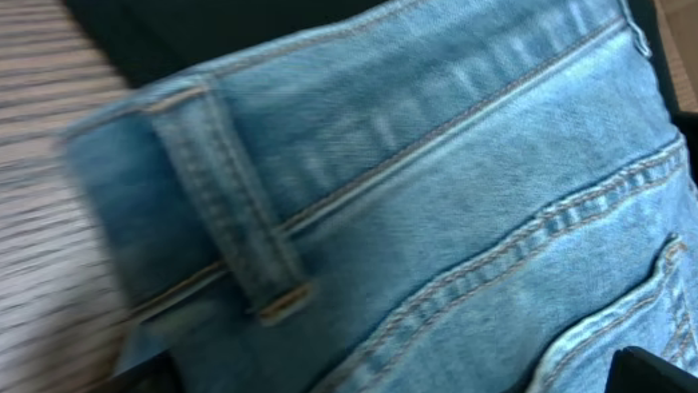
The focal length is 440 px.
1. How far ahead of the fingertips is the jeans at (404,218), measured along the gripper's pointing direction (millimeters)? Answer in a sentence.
Along the tool axis, the jeans at (404,218) sit beyond the tool tip by 24 millimetres.
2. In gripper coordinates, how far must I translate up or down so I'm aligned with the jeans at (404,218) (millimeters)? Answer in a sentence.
For the arm to point straight at the jeans at (404,218), its up/down shift in the end effector's frame is 25 millimetres up.
